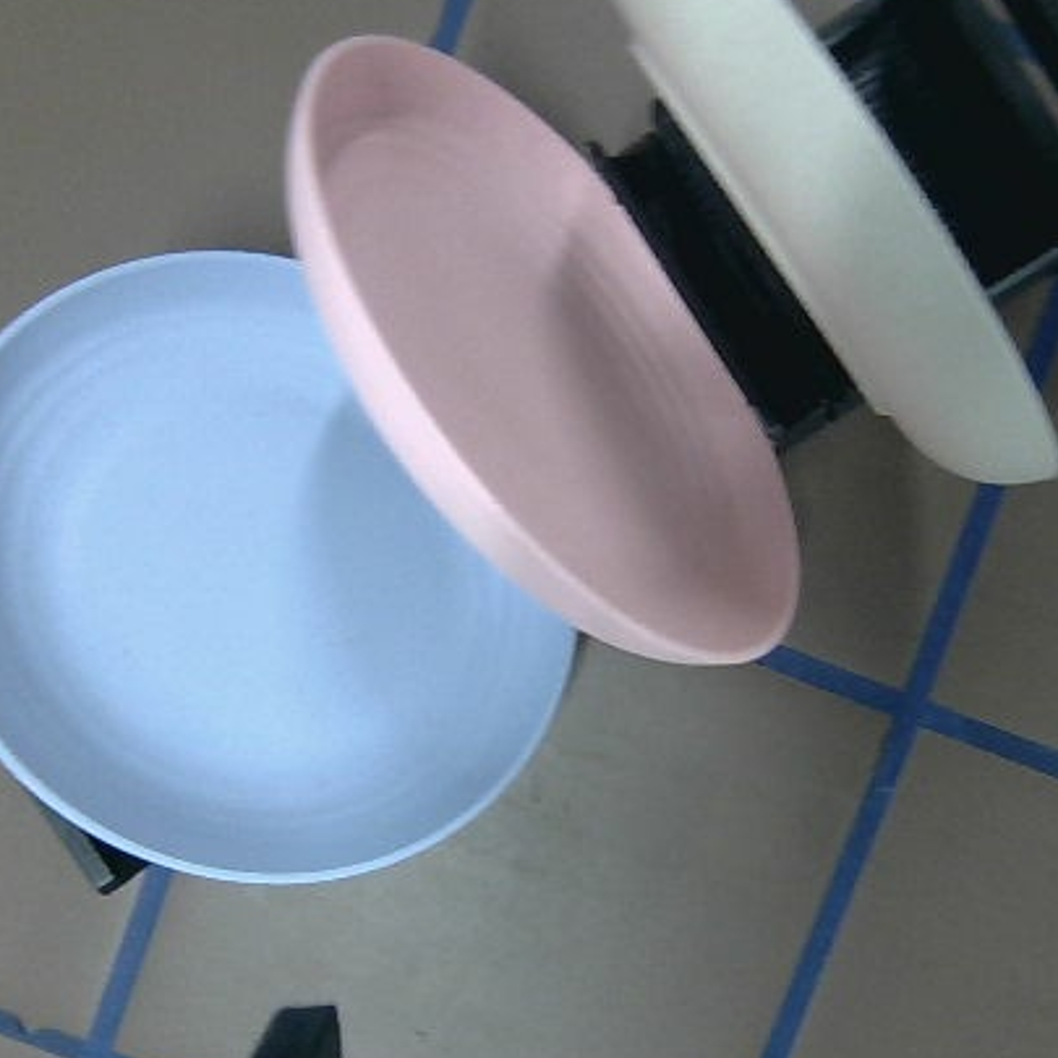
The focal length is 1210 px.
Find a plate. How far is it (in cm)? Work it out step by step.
Pixel: (205, 615)
Opposite edges: (9, 328), (404, 855)
Size in the image = sqrt((404 - 9)^2 + (855 - 328)^2) = 659 px
True size: about 20.5 cm
Distance = focal length * true size / size in the image = 1210 * 20.5 / 659 = 37.6 cm
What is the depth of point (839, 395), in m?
0.408
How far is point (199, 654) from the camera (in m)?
0.415
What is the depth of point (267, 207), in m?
0.425
